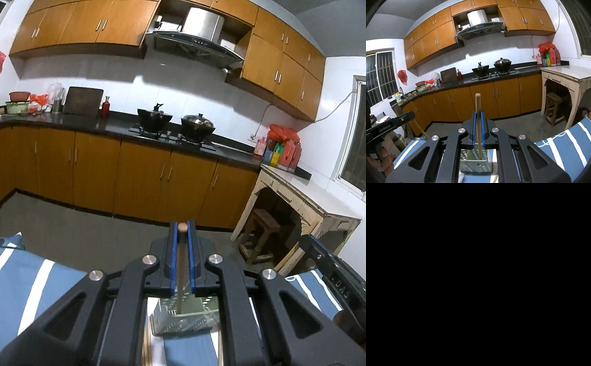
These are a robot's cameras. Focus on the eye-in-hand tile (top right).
> Between the holder at (476, 164) and the spot at (419, 66), how far is it? Tell me briefly.
2.6 m
> Quick check: how far is the spot at (431, 125) from the spot at (505, 84)? Tell me briefly.
Somewhere around 1.8 m.
> Depth of the holder at (476, 164) from the viewer? Tell me briefly.
About 0.2 m from the camera.
